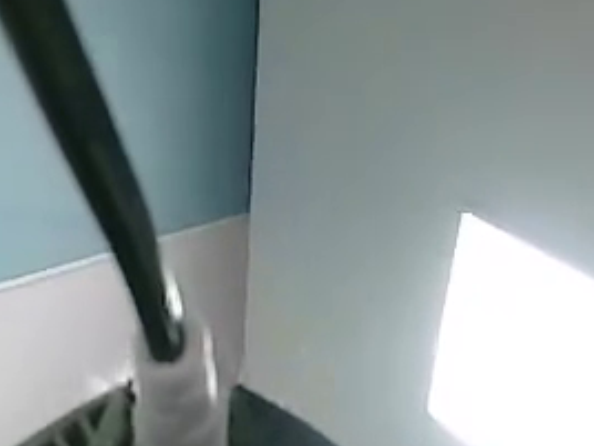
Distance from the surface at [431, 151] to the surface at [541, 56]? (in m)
0.36 metres
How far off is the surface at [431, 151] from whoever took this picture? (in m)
2.07 metres
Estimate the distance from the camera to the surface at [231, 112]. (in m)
2.52 metres
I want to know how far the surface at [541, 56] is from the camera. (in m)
1.78 metres
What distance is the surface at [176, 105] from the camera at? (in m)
2.41 metres
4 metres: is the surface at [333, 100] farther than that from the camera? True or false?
false
